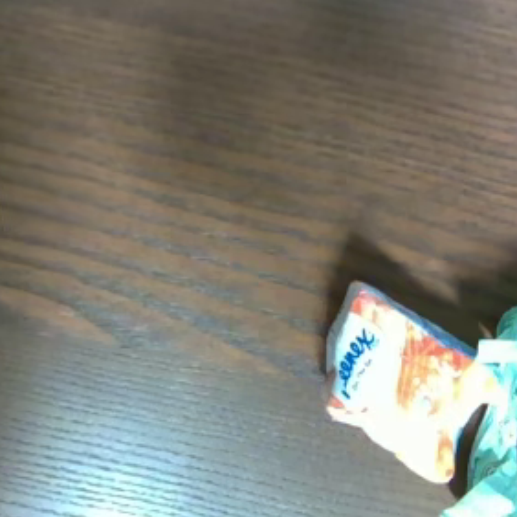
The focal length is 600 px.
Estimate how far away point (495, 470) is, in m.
0.22
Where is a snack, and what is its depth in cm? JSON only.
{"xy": [409, 385], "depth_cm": 21.5}
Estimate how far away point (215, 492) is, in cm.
25.0
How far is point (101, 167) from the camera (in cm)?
26.3
